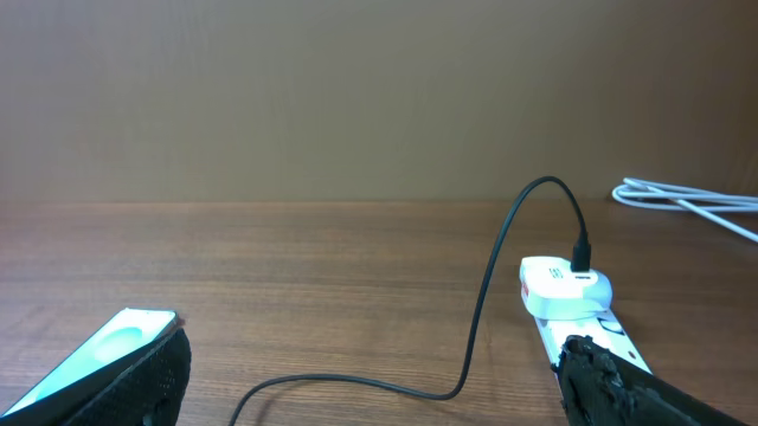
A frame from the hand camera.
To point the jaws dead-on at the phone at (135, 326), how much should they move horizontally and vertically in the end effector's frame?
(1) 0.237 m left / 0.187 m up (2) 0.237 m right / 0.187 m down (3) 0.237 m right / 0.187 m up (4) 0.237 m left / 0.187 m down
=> 4
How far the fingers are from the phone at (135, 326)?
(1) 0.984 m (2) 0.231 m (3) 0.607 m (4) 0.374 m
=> 4
